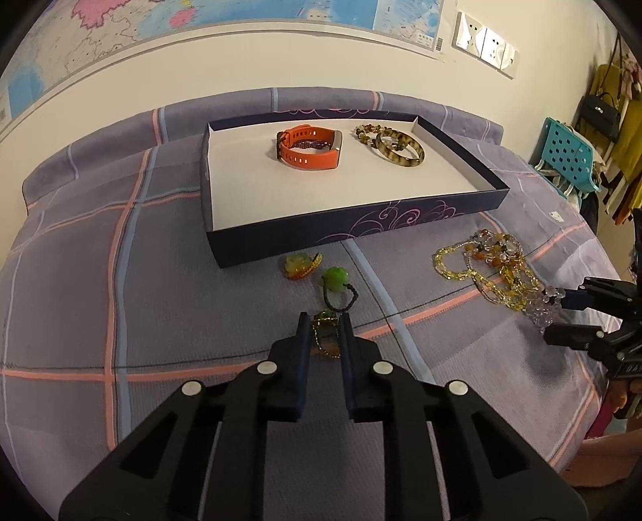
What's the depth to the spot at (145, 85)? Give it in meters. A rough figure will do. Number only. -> 0.21
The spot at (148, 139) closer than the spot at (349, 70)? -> Yes.
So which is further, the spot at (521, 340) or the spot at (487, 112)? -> spot at (487, 112)
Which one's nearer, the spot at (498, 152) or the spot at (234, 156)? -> spot at (234, 156)
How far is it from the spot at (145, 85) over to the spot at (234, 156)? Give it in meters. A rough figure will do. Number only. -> 0.21
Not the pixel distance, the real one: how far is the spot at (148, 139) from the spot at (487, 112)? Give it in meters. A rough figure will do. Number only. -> 0.70
